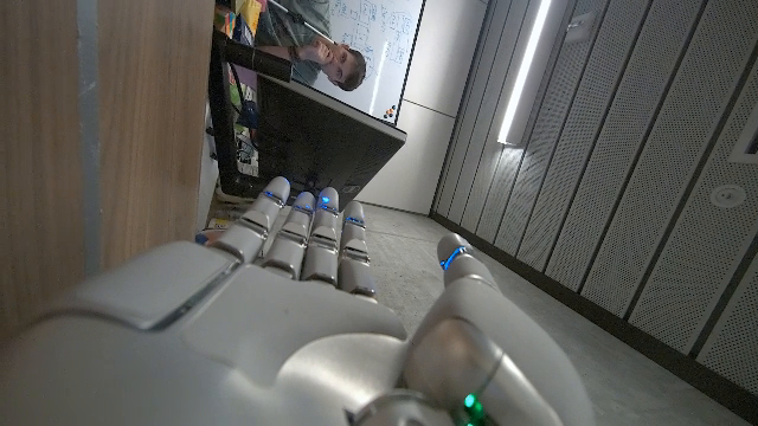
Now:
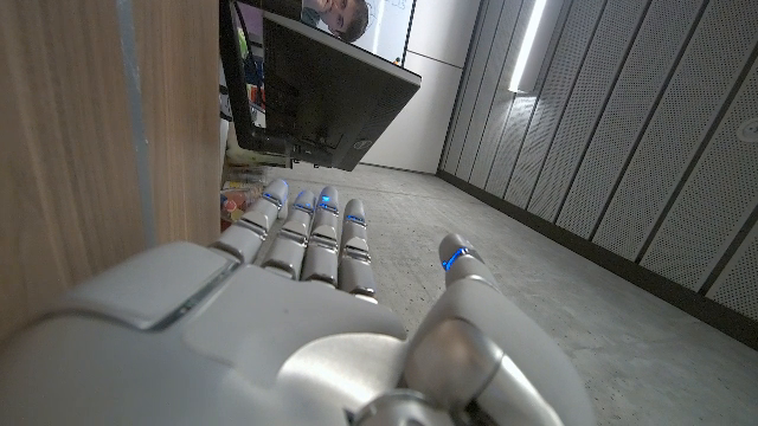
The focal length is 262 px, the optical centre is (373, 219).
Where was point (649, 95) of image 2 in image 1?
[627, 156]
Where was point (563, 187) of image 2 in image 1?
[550, 237]
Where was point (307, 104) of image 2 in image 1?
[297, 151]
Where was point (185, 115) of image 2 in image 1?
[156, 175]
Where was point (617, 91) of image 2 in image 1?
[598, 150]
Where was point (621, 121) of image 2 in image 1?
[602, 178]
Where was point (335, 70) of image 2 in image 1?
[325, 123]
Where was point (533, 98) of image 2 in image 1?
[520, 150]
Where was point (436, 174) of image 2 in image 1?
[429, 215]
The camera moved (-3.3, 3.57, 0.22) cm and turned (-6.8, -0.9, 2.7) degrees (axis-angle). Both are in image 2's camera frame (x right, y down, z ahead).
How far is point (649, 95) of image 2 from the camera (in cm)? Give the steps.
Match in image 1: (627, 156)
Lens distortion: small, but non-square pixels can throw off triangulation
Depth ≈ 113.4 cm
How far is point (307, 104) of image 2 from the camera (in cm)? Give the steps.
Match in image 1: (297, 151)
Lens distortion: small, but non-square pixels can throw off triangulation
Depth ≈ 73.7 cm
